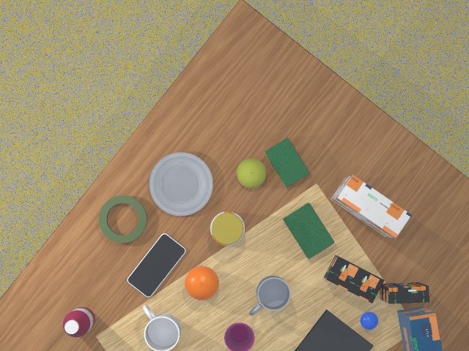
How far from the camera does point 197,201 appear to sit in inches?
127.58

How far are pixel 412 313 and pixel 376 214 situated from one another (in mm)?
250

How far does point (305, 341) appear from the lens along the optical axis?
10.544 ft

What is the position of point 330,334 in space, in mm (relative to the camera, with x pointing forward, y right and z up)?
(3215, 224, -373)

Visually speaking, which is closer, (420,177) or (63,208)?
(420,177)

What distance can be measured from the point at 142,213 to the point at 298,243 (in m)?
0.374

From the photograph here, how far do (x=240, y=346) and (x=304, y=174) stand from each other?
429 mm

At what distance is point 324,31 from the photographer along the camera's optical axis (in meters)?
3.916

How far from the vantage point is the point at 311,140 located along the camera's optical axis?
3.258m

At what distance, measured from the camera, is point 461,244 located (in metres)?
3.251

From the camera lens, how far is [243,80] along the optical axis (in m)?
3.261

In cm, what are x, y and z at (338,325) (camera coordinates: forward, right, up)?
(321.5, 24.5, -35.1)

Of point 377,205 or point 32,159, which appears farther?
point 32,159

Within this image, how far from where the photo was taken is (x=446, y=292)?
324.7cm

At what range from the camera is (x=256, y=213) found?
325.1 cm

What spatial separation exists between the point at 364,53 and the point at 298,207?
817mm
